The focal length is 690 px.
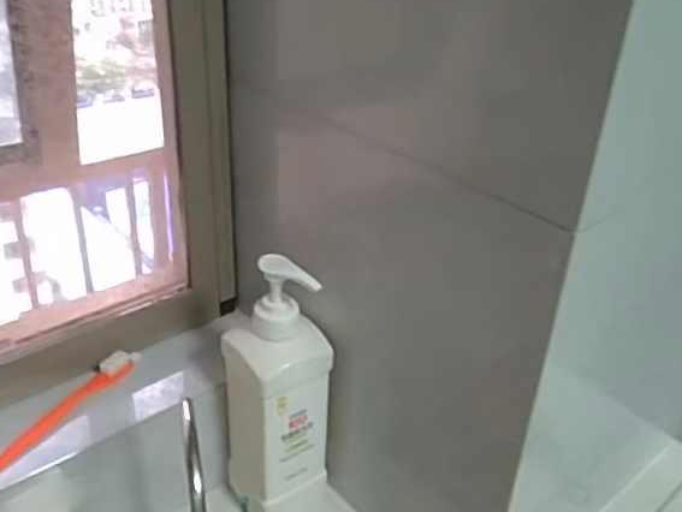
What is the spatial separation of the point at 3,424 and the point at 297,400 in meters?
0.342

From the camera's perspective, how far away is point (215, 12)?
1.870 ft

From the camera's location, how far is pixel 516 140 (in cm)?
81.7

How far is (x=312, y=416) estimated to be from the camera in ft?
2.157

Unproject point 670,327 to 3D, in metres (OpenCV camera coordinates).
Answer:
(0.374, 0.081, 0.775)

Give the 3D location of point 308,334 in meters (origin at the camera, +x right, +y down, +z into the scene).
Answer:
(-0.029, 0.070, 0.618)

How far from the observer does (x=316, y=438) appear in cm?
67.9

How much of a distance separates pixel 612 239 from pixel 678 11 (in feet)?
0.863

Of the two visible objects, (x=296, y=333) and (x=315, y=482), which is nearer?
(x=296, y=333)

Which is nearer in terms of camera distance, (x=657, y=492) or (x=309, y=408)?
(x=309, y=408)

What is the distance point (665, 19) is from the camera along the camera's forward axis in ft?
2.172

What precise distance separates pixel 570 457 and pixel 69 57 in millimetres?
733

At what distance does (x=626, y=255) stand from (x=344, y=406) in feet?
1.214

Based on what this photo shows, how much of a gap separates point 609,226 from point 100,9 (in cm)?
63.1

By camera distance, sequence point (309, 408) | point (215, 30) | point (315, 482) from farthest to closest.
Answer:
point (315, 482) > point (309, 408) > point (215, 30)

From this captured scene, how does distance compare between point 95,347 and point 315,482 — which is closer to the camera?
point 95,347

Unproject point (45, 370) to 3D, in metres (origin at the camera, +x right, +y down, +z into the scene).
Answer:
(-0.266, 0.103, 0.636)

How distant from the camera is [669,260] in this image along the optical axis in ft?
2.426

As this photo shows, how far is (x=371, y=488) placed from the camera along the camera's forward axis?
2.400 ft

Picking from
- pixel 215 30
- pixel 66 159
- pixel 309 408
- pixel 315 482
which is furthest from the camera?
pixel 66 159

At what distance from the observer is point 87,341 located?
65.5 centimetres

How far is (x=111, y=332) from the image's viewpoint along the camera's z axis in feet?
2.190

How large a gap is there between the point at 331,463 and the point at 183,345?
7.68 inches
